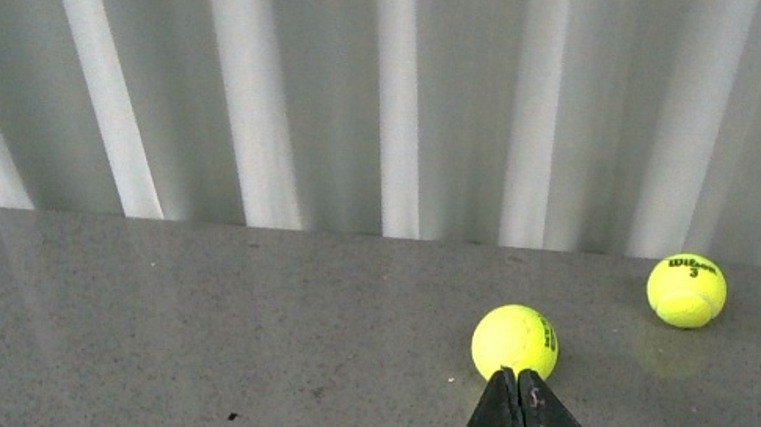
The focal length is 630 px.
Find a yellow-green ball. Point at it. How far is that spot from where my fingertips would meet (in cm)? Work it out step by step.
Where the fingertips would meet: at (503, 395), depth: about 10.2 cm
Yellow-green ball: at (688, 286), depth: about 55.1 cm
Ahead = object depth - fingertip depth = 55.1 - 10.2 = 44.9 cm
Right of the fingertips: about 20.3 cm
Down from the fingertips: about -0.1 cm
Straight-line distance = sqrt(ahead^2 + right^2 + down^2) = sqrt(44.9^2 + 20.3^2 + (-0.1)^2) = 49.3 cm
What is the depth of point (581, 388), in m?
0.504
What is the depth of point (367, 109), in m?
0.638
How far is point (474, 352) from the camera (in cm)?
48.6
